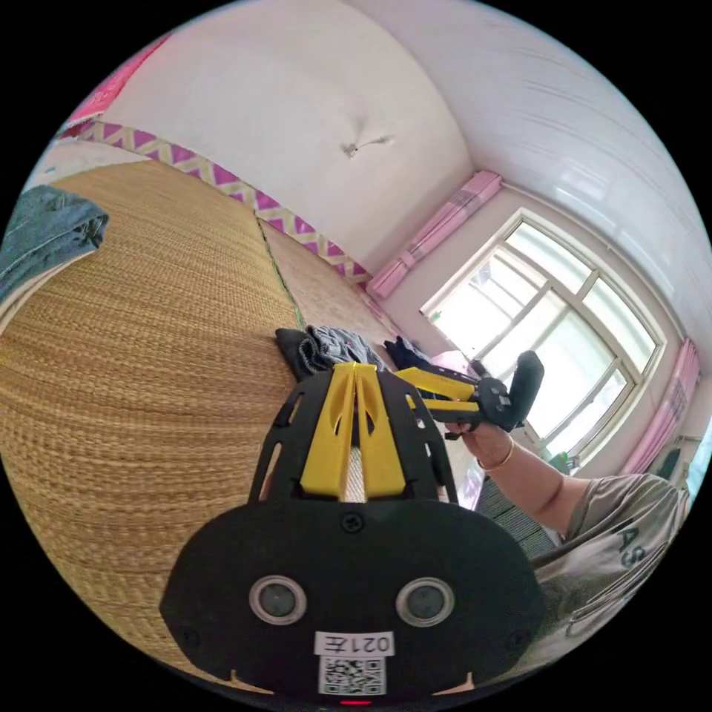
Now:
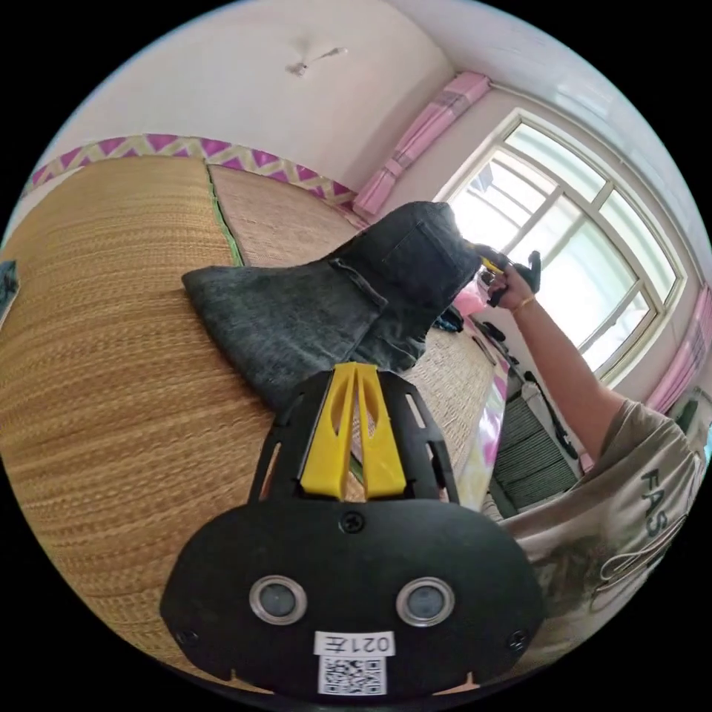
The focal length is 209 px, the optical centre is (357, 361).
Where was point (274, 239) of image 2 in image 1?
[322, 312]
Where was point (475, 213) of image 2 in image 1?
[474, 305]
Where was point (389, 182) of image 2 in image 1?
[401, 271]
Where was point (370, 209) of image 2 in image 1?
[382, 292]
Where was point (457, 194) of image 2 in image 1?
[460, 287]
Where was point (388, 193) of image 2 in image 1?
[399, 281]
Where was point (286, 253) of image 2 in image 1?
[332, 327]
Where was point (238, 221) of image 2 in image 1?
[292, 288]
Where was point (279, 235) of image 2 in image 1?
[324, 309]
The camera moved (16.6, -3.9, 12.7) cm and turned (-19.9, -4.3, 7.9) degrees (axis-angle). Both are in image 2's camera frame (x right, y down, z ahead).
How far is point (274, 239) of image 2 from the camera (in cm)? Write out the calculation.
Same point in image 1: (322, 312)
Lens distortion: too large to triangulate
Depth ≈ 66.6 cm
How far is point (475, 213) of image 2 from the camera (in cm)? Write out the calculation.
Same point in image 1: (474, 305)
Lens distortion: too large to triangulate
Depth ≈ 171.4 cm
